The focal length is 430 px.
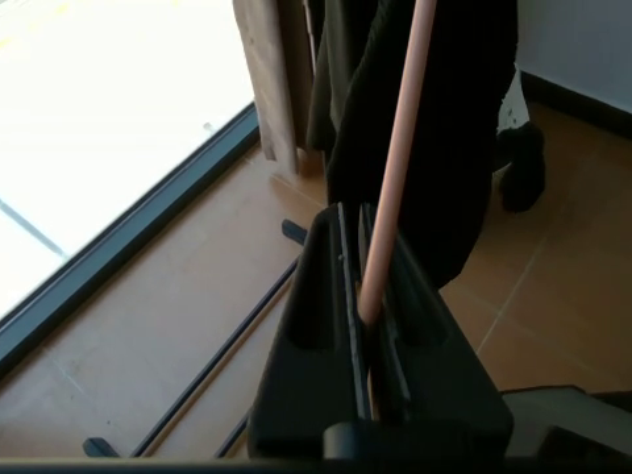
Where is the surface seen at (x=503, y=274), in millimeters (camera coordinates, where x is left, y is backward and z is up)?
(-520, -1171, -104)

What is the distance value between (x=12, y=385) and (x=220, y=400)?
579mm

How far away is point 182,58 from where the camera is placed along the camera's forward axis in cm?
138.3

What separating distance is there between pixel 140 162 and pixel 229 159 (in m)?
0.297

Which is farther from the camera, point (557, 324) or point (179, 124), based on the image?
point (179, 124)

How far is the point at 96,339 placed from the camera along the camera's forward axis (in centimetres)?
118.7

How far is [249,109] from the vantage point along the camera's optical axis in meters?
1.585

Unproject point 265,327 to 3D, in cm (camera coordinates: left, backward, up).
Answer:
(13.6, -115.6, -24.4)

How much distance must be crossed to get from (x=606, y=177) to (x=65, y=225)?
5.582 ft

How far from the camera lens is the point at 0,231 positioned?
3.946 feet

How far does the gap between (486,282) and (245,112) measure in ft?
3.356

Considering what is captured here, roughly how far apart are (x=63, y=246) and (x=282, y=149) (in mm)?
752

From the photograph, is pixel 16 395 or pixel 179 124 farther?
pixel 179 124

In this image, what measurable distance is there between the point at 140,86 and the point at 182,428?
999mm

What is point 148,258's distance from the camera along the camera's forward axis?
1.316 metres

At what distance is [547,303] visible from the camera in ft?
3.658

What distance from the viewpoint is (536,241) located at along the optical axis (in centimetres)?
121.5

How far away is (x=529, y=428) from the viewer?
0.766m

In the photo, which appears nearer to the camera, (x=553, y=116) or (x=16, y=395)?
(x=16, y=395)

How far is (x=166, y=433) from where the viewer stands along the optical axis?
1031 millimetres

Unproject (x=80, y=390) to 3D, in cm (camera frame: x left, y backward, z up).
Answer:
(61.3, -111.3, -40.1)
